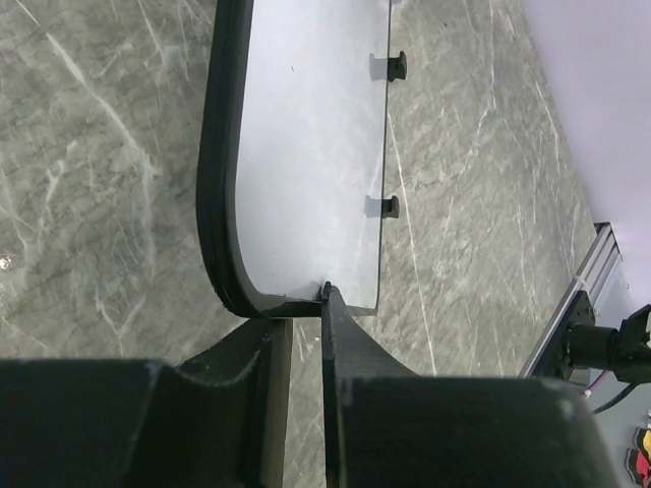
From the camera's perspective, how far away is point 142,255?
26.6 cm

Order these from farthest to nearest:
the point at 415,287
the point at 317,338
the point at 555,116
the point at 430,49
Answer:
the point at 555,116 → the point at 430,49 → the point at 415,287 → the point at 317,338

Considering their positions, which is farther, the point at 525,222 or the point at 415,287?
the point at 525,222

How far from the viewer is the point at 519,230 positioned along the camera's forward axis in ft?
1.832

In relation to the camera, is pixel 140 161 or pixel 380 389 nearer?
pixel 380 389

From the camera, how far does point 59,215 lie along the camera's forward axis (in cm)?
24.0

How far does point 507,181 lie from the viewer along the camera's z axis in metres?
0.546

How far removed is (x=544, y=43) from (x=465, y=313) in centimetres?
47.9

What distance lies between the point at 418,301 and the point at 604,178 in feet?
1.766

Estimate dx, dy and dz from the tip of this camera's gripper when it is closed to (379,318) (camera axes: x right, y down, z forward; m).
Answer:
(0.061, 0.053, 0.241)

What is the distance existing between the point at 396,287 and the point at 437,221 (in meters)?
0.101

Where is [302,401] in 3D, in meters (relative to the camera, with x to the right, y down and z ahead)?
(-0.018, 0.129, 0.332)

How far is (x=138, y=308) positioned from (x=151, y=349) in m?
0.029

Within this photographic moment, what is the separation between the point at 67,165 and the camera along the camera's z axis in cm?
24.4

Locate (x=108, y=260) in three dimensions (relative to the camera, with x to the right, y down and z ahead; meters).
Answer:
(-0.138, 0.009, 0.254)

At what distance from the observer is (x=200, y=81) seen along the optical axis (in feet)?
0.977

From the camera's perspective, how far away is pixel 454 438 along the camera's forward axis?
0.030 meters

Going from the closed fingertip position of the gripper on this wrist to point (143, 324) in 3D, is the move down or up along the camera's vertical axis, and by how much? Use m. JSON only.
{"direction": "down", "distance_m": 0.035}

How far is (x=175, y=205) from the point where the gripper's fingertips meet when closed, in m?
0.171

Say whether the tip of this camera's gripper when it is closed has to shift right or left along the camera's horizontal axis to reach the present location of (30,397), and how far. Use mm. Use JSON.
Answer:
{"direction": "left", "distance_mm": 18}

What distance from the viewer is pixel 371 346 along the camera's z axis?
0.090 metres

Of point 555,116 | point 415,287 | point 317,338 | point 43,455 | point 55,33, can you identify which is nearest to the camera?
point 43,455

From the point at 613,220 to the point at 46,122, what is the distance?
2.906 feet

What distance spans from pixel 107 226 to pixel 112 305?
5.1 centimetres

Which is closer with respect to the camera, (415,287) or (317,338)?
(317,338)

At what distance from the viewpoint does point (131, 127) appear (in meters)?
0.267

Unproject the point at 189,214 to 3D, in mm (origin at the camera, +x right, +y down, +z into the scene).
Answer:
(-97, -24, 287)
